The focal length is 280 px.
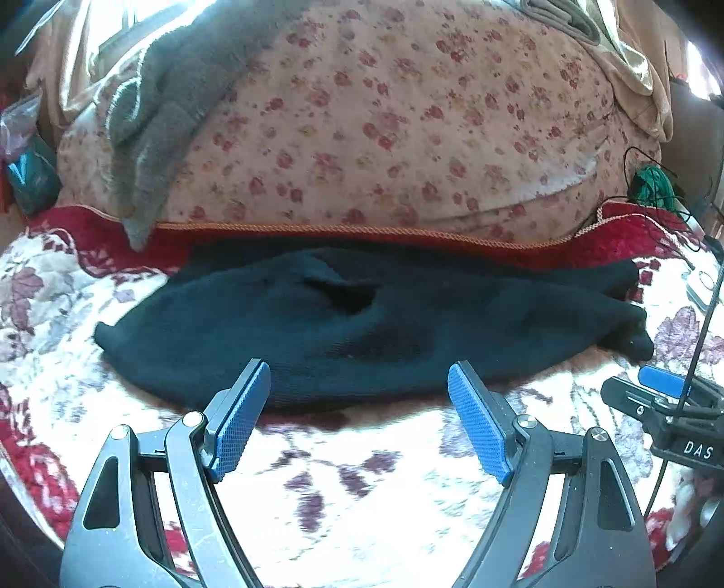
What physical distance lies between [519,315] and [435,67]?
411mm

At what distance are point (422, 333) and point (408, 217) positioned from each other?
0.226 metres

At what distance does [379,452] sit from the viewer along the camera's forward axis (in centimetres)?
15.8

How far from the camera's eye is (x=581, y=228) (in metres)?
0.370

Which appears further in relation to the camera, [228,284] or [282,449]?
[228,284]

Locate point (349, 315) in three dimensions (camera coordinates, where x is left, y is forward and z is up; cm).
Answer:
(0.7, 22.0, -1.6)

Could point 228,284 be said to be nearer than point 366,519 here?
No

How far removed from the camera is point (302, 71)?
33.7cm

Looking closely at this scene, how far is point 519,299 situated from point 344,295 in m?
0.172

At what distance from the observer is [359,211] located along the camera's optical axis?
390 millimetres

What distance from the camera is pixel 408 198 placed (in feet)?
1.255

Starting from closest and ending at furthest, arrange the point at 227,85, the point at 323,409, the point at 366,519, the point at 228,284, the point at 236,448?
the point at 236,448, the point at 366,519, the point at 323,409, the point at 228,284, the point at 227,85

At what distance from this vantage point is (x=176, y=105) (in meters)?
0.321

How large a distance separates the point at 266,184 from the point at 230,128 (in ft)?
0.442

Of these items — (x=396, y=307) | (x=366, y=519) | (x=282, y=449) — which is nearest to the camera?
(x=366, y=519)

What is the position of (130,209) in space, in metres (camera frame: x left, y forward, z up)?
(0.414, 0.362, 0.158)

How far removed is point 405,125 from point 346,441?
0.418 m

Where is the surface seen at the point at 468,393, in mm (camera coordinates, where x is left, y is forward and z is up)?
(-40, 92, -36)

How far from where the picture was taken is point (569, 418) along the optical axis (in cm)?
16.2

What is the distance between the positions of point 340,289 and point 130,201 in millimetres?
449

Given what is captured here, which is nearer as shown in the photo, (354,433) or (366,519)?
(366,519)

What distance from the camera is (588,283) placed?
0.289 m

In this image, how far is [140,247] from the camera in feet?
1.245
